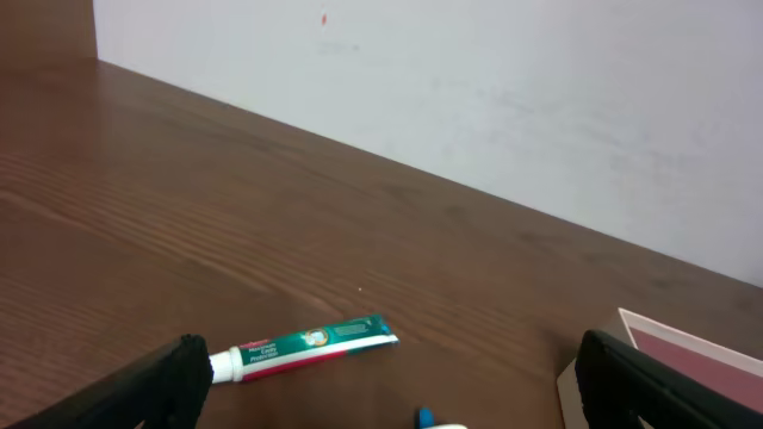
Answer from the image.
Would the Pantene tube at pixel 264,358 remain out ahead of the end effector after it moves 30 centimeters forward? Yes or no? no
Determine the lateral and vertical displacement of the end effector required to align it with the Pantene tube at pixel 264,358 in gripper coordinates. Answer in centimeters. left: 7.8 centimeters, then down: 12.1 centimeters
